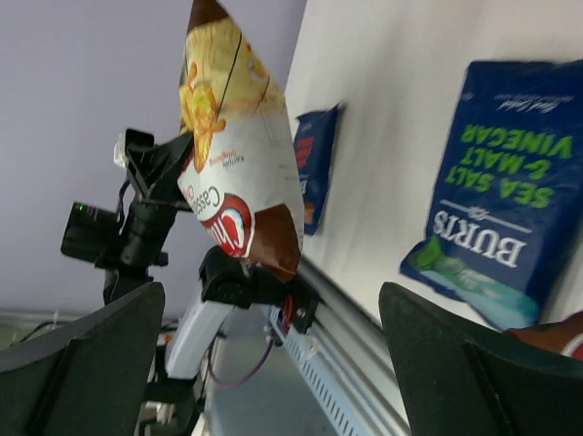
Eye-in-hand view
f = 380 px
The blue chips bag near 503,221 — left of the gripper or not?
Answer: no
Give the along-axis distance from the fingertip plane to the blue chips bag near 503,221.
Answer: 0.097 m
